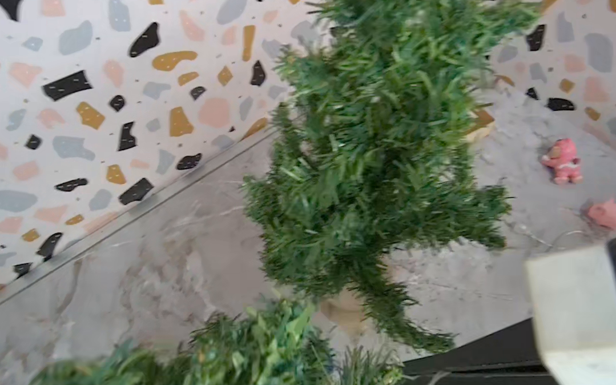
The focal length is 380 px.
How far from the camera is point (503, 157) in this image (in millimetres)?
652

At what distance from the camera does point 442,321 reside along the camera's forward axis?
49.1 cm

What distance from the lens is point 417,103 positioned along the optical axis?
0.791 ft

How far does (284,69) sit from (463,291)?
0.385 meters

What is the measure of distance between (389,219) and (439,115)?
0.102m

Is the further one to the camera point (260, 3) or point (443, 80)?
point (260, 3)

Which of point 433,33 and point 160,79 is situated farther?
point 160,79

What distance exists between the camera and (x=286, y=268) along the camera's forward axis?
0.929 ft

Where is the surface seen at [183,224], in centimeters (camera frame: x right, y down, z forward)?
(-19.4, 4.9, 57.8)

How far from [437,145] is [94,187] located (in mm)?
489

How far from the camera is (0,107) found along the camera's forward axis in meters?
0.412

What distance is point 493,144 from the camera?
26.26 inches

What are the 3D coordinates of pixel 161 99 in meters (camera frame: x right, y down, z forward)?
(-0.210, -0.120, 0.552)

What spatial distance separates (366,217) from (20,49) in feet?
1.288

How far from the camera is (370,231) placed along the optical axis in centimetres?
31.9

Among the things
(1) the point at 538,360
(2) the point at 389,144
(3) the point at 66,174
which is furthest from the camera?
(3) the point at 66,174

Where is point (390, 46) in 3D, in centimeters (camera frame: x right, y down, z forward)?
(4.3, -7.1, 22.1)

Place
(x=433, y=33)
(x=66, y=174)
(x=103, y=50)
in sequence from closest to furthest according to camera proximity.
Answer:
(x=433, y=33) → (x=103, y=50) → (x=66, y=174)

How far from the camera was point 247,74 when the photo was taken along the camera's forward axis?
0.634 meters

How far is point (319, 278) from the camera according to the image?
314 millimetres

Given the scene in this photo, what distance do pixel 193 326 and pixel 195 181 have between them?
23.6 centimetres

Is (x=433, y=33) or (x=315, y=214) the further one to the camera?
(x=315, y=214)

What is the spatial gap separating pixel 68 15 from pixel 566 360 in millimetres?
504
